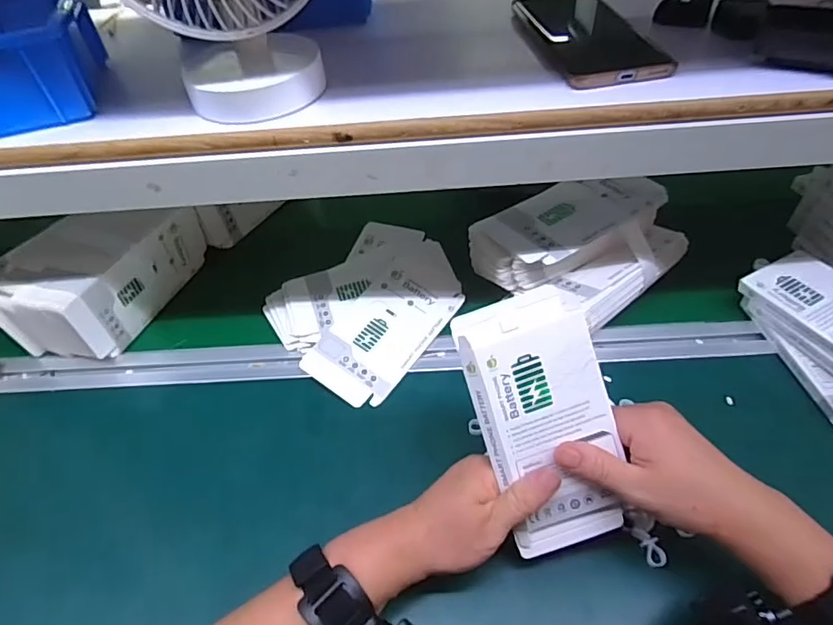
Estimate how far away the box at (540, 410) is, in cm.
34.2
